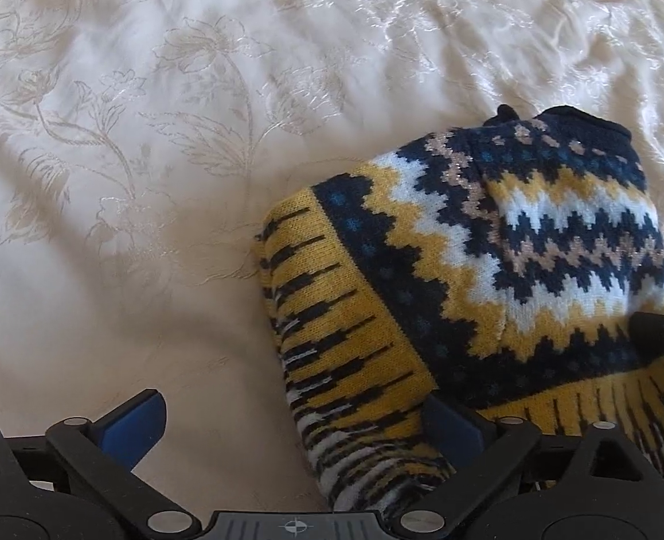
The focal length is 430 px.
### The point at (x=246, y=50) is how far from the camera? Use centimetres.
24.5

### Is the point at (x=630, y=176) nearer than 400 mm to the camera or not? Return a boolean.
true

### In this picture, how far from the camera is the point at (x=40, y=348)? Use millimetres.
158

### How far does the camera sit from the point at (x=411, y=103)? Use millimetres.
241

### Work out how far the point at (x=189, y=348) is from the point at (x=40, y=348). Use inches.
2.9

